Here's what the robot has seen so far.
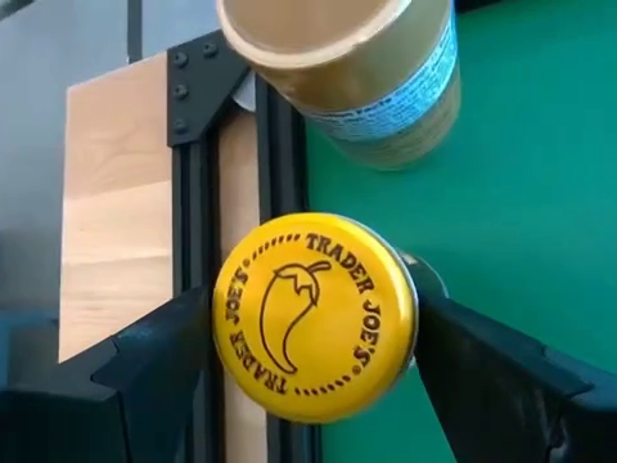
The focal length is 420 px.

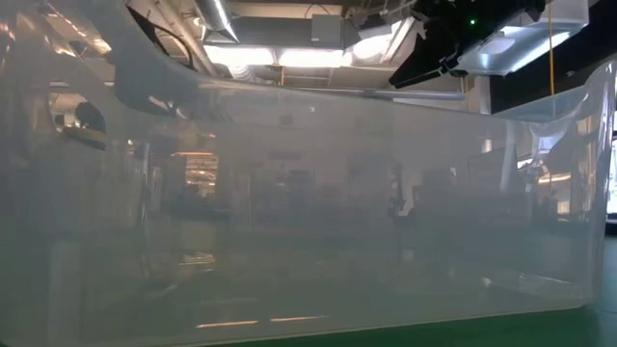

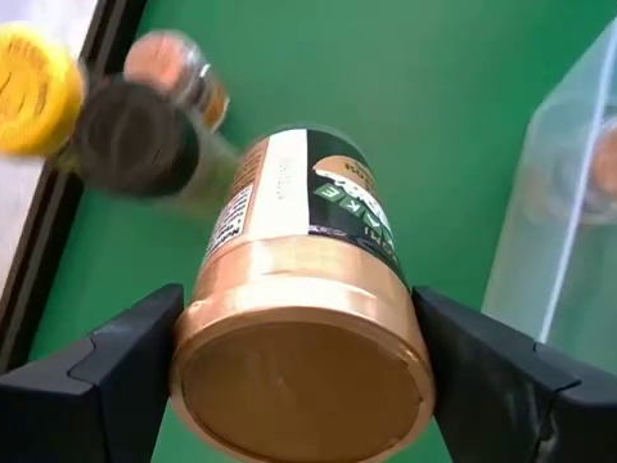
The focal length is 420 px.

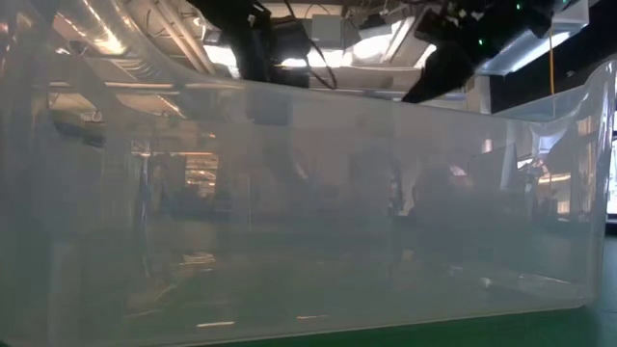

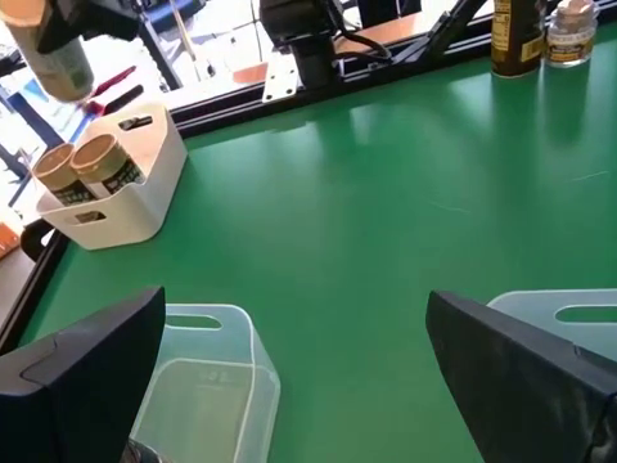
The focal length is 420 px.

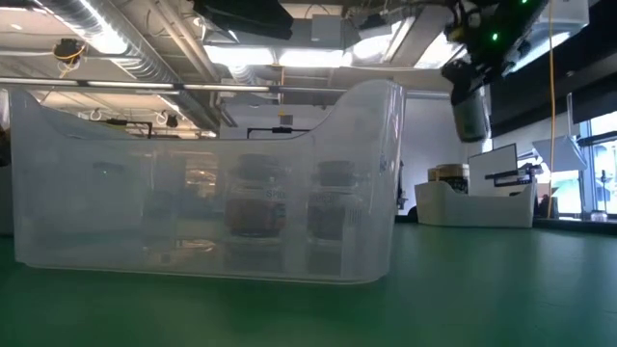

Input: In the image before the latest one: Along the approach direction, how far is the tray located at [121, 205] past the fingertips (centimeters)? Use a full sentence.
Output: Depth-wise, along the approach, the tray located at [121, 205] lies in front of the fingers by 35.1 centimetres.
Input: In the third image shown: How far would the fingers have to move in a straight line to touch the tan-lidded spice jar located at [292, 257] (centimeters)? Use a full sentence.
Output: The straight-line distance between the gripper tips and the tan-lidded spice jar located at [292, 257] is 2.4 centimetres.
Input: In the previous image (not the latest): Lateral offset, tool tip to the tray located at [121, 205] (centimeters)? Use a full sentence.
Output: The left/right displacement of the tray located at [121, 205] relative to the tool tip is 16.4 centimetres to the left.
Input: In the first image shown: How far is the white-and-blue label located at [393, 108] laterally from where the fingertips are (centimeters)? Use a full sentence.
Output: The lateral offset of the white-and-blue label located at [393, 108] from the gripper fingertips is 3.3 centimetres to the right.
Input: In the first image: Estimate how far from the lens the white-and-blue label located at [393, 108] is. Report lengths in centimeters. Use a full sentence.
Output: From where the picture was taken, the white-and-blue label located at [393, 108] is about 13.1 centimetres away.
